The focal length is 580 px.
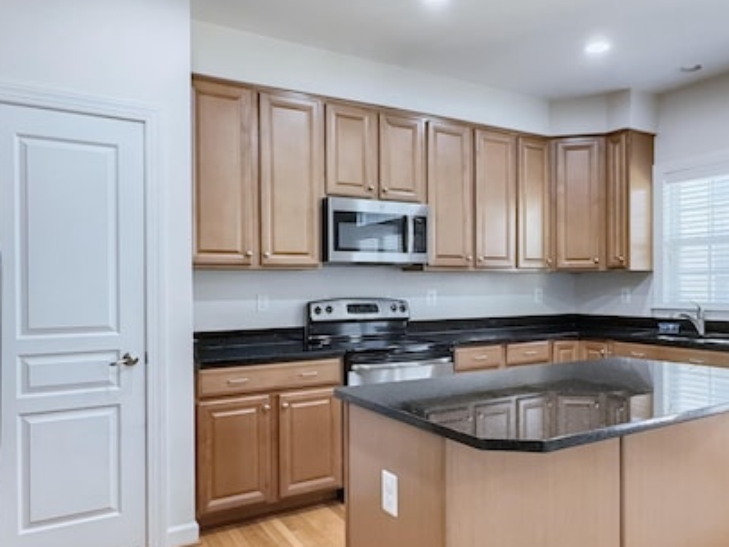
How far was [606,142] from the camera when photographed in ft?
15.4

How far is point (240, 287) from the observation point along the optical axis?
3.89m

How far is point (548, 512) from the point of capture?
1744mm

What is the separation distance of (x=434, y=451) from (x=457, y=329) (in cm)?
317

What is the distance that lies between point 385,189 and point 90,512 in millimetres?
2536

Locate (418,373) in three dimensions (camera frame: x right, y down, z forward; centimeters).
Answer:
(36, 65, 374)

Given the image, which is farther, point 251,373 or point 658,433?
point 251,373

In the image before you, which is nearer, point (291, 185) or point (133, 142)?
point (133, 142)

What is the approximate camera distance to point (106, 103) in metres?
2.92

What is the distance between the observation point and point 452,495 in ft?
5.16

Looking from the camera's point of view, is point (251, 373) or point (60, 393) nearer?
point (60, 393)

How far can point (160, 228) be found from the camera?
3024 mm

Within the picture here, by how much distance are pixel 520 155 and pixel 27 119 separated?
11.1 feet

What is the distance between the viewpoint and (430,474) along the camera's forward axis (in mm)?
1620

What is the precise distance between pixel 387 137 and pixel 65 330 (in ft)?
7.67

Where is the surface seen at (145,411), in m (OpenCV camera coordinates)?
(-1.07, 0.69, 2.98)

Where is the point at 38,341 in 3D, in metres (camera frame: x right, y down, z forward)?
(-1.45, 0.31, 2.76)

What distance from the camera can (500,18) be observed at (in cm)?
342

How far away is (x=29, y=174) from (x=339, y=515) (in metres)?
2.34

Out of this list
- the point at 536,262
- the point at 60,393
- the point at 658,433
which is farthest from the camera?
the point at 536,262

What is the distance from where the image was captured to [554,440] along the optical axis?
134 cm

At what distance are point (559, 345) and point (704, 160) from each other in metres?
1.79

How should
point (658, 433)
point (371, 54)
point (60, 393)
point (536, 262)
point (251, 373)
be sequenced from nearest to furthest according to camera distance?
point (658, 433), point (60, 393), point (251, 373), point (371, 54), point (536, 262)
